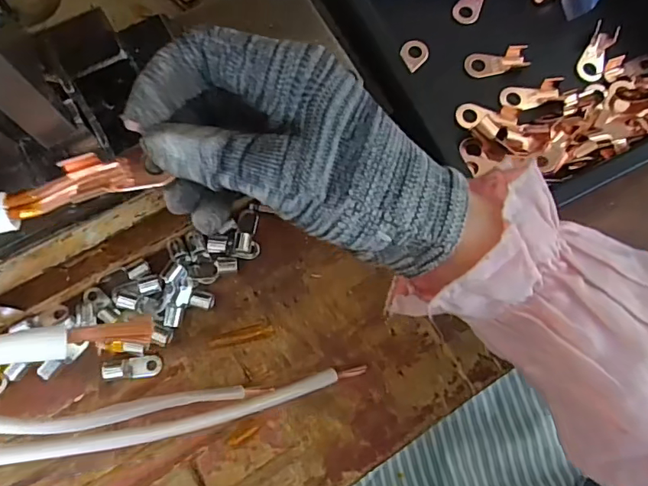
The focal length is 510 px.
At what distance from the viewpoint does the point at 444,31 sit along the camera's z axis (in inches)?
14.32

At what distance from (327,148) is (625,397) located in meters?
0.151

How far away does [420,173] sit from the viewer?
0.182 m

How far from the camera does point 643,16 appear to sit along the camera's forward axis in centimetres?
37.9

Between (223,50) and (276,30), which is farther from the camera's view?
(276,30)

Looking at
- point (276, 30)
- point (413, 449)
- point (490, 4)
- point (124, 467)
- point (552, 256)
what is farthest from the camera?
point (413, 449)

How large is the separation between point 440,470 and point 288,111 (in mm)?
389

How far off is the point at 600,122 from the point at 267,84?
10.27 inches

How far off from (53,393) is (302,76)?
0.820 feet

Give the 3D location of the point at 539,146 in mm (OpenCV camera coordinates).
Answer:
(144, -65, 336)

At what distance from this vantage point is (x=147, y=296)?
1.035 feet

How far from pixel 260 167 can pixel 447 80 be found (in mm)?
228

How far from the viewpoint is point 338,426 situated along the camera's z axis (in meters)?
0.305

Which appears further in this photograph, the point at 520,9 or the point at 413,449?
the point at 413,449

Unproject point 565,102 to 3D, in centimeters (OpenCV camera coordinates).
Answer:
(16.7, -9.7, 34.6)

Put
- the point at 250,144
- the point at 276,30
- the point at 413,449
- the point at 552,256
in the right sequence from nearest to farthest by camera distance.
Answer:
the point at 250,144
the point at 552,256
the point at 276,30
the point at 413,449

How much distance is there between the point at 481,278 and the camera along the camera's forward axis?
193 mm

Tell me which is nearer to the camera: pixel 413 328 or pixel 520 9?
pixel 413 328

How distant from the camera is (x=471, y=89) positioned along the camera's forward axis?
0.352 metres

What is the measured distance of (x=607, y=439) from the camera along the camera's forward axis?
22.0 cm

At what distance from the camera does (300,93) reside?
0.583ft

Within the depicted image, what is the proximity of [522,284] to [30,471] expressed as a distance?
11.38 inches

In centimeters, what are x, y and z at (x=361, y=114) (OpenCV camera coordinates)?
(1.3, -4.5, 17.7)
